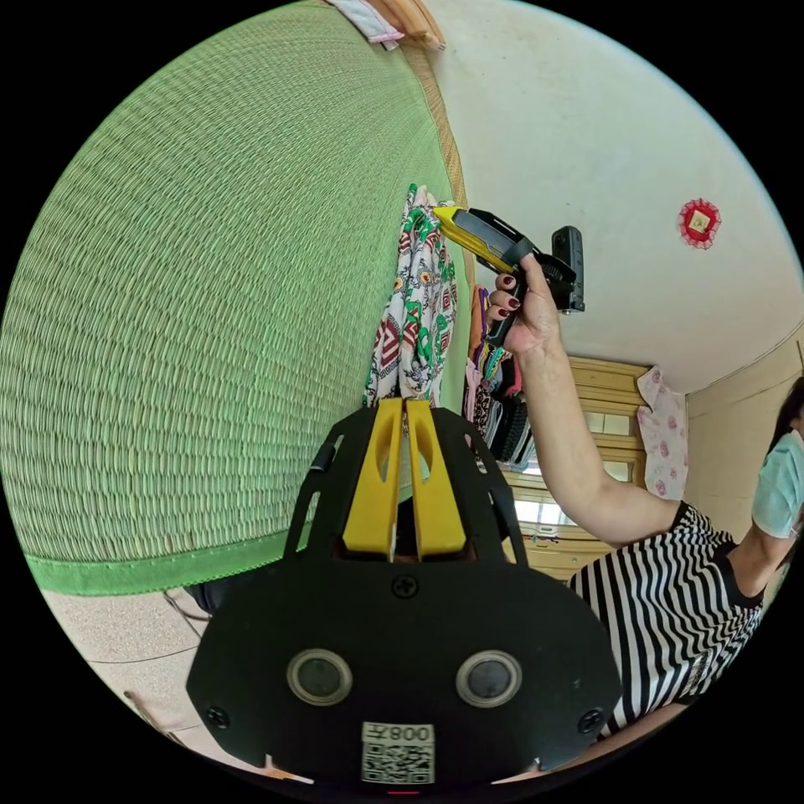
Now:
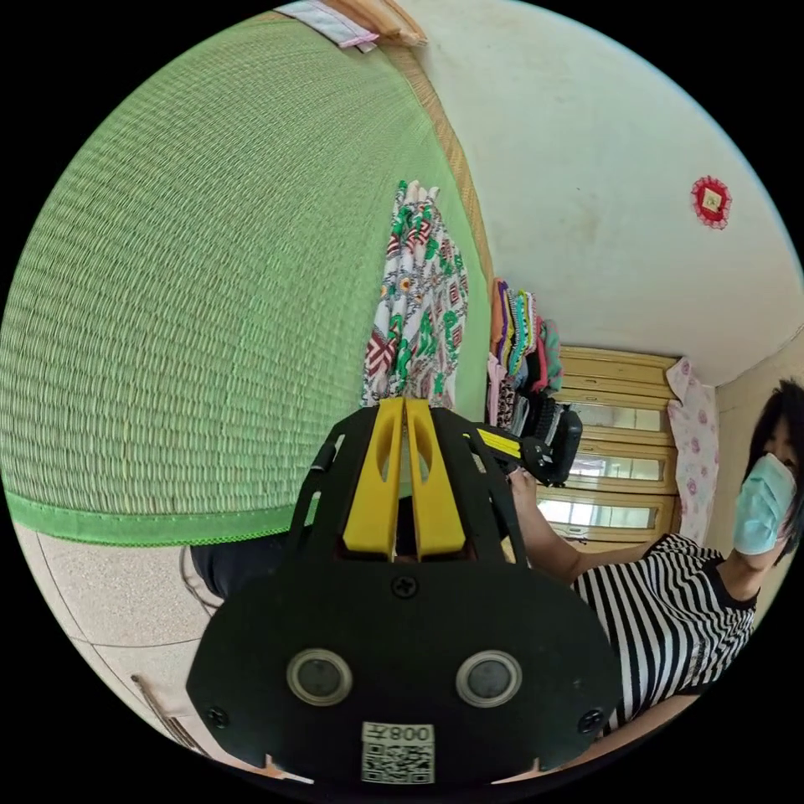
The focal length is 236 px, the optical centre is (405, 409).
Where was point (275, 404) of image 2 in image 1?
[294, 418]
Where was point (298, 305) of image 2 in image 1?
[318, 311]
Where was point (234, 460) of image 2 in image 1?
[255, 482]
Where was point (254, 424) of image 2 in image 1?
[274, 441]
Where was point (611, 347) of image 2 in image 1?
[584, 356]
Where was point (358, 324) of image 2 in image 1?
[368, 332]
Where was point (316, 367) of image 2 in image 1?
[331, 377]
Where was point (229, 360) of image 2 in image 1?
[250, 371]
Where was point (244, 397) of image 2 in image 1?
[266, 412]
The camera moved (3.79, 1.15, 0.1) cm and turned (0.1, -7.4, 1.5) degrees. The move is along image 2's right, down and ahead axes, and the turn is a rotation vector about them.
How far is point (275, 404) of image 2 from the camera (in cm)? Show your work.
Match in image 1: (294, 418)
Lens distortion: too large to triangulate
Depth by eye ~ 14.8 cm
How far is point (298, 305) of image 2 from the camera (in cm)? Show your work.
Match in image 1: (318, 311)
Lens distortion: too large to triangulate
Depth by eye ~ 15.9 cm
